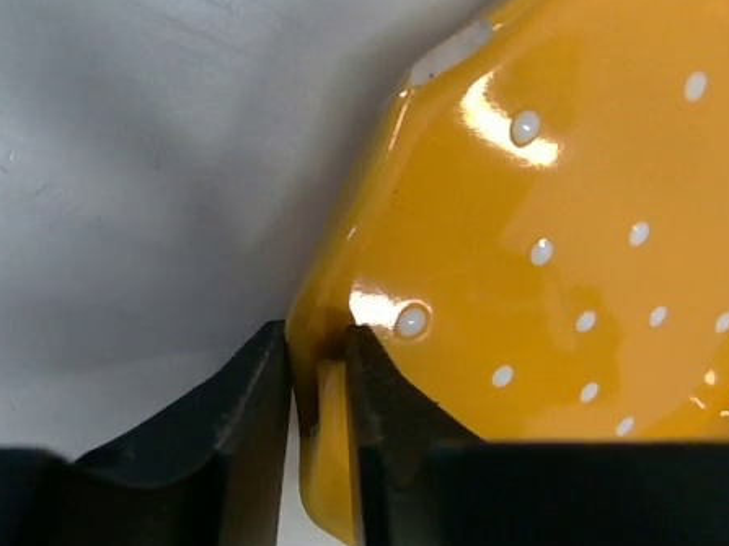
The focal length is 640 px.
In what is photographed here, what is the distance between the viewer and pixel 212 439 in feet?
0.27

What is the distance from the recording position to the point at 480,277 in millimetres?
161

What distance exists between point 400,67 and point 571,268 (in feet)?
0.24

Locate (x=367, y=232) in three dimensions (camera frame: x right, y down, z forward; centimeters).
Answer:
(0.1, -0.9, 14.4)

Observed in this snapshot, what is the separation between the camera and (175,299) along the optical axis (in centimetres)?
13.8

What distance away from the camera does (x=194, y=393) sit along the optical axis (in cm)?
9.9

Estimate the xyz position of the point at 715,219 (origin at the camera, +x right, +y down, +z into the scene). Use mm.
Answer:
(101, -16, 186)

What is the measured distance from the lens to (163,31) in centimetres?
11.5

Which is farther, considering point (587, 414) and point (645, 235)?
point (587, 414)

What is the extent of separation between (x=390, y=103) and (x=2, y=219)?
0.256 ft

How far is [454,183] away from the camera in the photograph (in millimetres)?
147

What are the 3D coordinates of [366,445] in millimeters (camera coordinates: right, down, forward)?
(0, 22, 80)

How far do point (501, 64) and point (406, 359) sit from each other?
0.243 feet

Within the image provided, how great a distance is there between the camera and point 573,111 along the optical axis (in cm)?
15.2

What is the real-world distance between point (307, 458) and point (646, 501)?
0.413 ft

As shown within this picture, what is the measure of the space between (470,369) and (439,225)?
44 millimetres

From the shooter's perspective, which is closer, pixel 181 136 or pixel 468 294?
pixel 181 136

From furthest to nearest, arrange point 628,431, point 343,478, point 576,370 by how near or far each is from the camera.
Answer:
point 628,431 → point 576,370 → point 343,478

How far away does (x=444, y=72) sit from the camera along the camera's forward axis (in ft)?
0.42

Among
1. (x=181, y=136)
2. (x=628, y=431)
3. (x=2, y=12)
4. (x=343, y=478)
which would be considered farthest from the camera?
(x=628, y=431)

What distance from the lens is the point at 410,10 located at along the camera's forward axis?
13.2 centimetres

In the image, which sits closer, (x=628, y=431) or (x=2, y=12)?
(x=2, y=12)

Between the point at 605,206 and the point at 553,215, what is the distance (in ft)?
0.05
